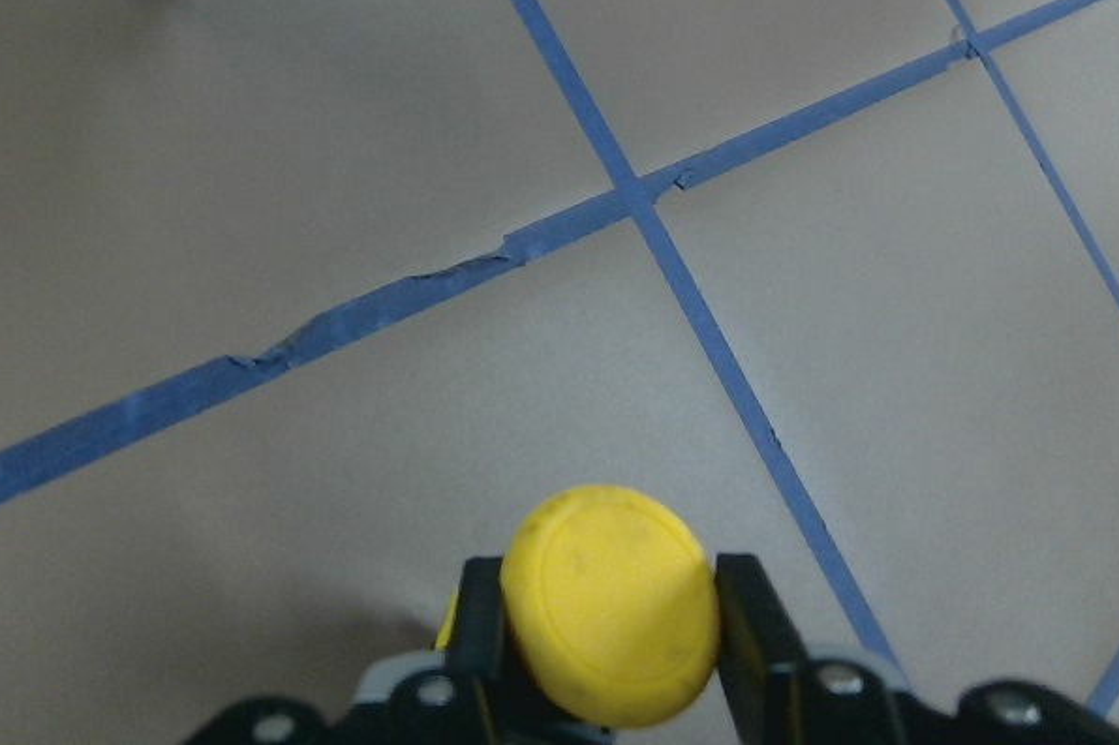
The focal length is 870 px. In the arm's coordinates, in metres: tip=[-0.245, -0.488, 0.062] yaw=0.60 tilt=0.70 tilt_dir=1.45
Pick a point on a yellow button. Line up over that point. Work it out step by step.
Yellow button: at (611, 605)
Spot straight below the gripper: (608, 608)
Error right in the picture: about -0.009 m
Error up in the picture: about -0.001 m
Picture right, in the arm's axes = (cos(yaw), sin(yaw)) = (cos(0.60), sin(0.60)) = (0.825, 0.565)
Picture up, in the arm's axes = (-sin(yaw), cos(yaw)) = (-0.565, 0.825)
Move = error right * picture right + error up * picture up = -0.009 * (0.825, 0.565) + (-0.001) * (-0.565, 0.825) = (-0.007, -0.006) m
Goal = tip + move = (-0.245, -0.488) + (-0.007, -0.006) = (-0.252, -0.494) m
Distance to move = sqrt((-0.007)^2 + (-0.006)^2) = 0.009 m
Already lined up (within 0.02 m)? 0.009 < 0.02, so yes
